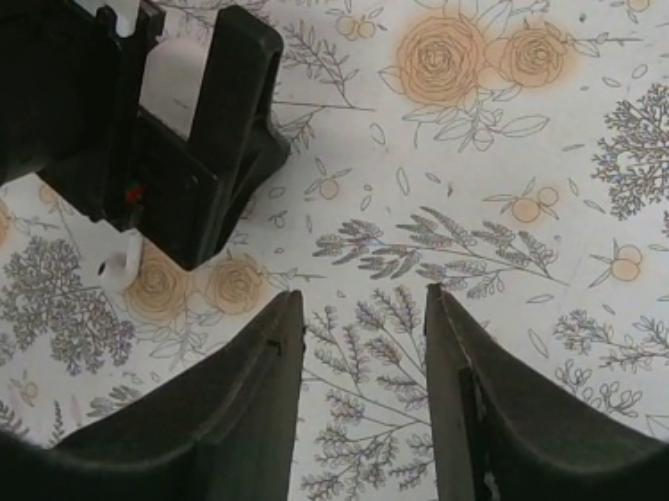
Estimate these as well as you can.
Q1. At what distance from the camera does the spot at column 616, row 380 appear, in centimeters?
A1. 28.7

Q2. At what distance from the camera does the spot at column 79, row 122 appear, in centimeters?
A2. 22.8

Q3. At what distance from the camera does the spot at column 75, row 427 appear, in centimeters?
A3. 36.1

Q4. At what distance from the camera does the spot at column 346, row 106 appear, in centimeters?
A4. 32.3

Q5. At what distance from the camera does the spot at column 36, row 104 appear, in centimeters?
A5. 21.3

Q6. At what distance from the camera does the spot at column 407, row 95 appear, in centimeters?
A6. 31.4

